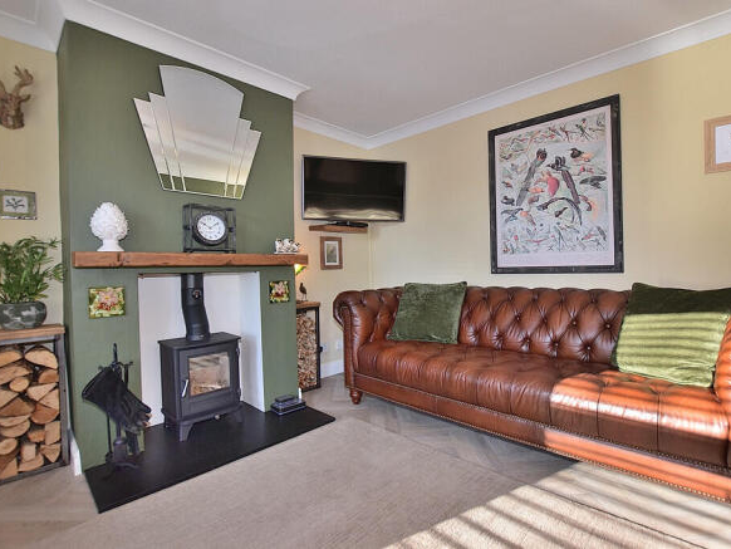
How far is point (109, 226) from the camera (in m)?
1.700
